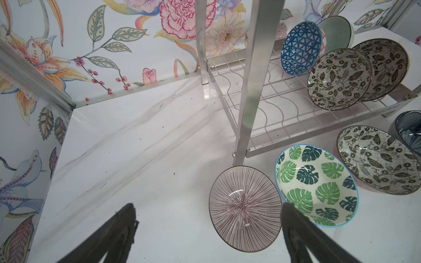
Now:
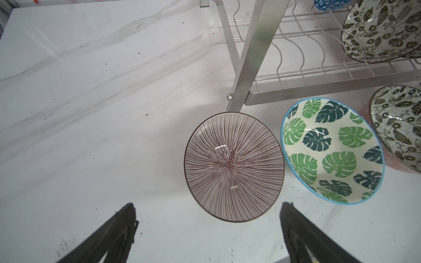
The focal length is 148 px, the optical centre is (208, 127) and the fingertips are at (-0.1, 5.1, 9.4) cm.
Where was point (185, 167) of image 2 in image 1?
[210, 213]
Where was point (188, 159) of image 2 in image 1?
[212, 206]
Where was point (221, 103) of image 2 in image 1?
[228, 156]
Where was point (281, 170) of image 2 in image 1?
[280, 206]
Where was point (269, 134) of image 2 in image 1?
[266, 178]
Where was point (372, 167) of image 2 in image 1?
[350, 193]
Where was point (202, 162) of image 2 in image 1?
[222, 207]
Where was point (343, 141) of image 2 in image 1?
[326, 174]
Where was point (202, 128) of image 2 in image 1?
[218, 181]
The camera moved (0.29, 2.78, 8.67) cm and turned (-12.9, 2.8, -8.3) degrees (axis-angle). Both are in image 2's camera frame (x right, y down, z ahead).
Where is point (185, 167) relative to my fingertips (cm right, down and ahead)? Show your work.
Same point in image 1: (210, 213)
Lens distortion: small
Without the rotation = (210, 213) rotated by (12.9, -2.8, 8.3) degrees = (194, 172)
Disparity in x = 194 - 185 = 9 px, too small to triangulate
Depth ~ 16.3 cm
Right of the camera ~ -2.6 cm
Down from the camera ~ 4.1 cm
From the fingertips = (right, down, depth) - fingertips = (-2.6, 4.1, 16.3) - (-0.1, 5.1, 9.4) = (-2.5, -1.0, 6.9) cm
Between the fingers? no
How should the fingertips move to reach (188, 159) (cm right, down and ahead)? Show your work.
Same point in image 1: (212, 206)
Lens distortion: small
Without the rotation = (212, 206) rotated by (12.9, -2.8, 8.3) degrees = (197, 167)
Disparity in x = 197 - 188 = 9 px, too small to triangulate
Depth ~ 17.2 cm
Right of the camera ~ -2.3 cm
Down from the camera ~ 3.4 cm
From the fingertips = (right, down, depth) - fingertips = (-2.3, 3.4, 17.2) - (-0.1, 5.1, 9.4) = (-2.2, -1.7, 7.8) cm
Between the fingers? no
